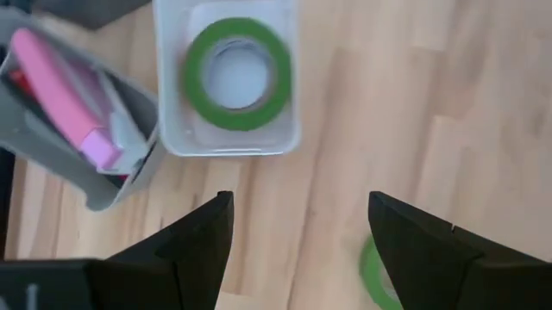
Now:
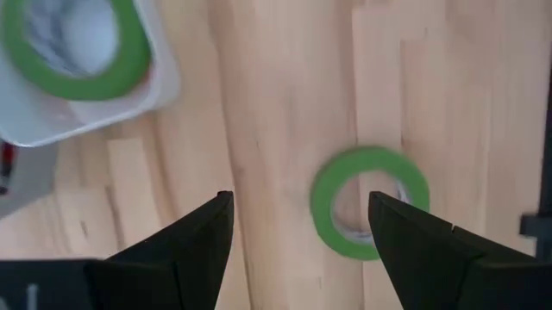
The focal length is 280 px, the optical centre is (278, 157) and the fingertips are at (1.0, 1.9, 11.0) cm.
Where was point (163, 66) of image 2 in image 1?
[297, 127]
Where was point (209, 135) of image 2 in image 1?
[296, 182]
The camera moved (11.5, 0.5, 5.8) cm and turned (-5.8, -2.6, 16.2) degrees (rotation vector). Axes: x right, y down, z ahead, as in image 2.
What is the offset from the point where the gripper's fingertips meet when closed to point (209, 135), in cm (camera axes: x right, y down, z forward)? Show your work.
In image 1: (296, 182)
Lens distortion: small
With the camera's turn undone = (296, 182) rotated by (5.8, 2.6, -16.2) degrees = (311, 146)
Shift in x = 311 - 209 = 102 px
Pixels from centre = 311 - 278 = 33 px
Depth = (focal length · move right - pixels from centre · move ahead) / shift = (280 · 11.5 - 33 · 5.8) / 102 = (3220 - 191.4) / 102 = 3028.6 / 102 = 29.7 cm
Right of the camera = (x - centre x) · depth / focal length = (209 - 278) · 29.7 / 280 = -7.3 cm
Down from the camera = (y - centre y) · depth / focal length = (135 - 157) · 29.7 / 280 = -2.3 cm
Offset = (right, down, depth) - fingertips = (-7.3, -2.3, 29.7) - (1.0, 1.9, 11.0) = (-8.3, -4.2, 18.7) cm
Between the fingers? no
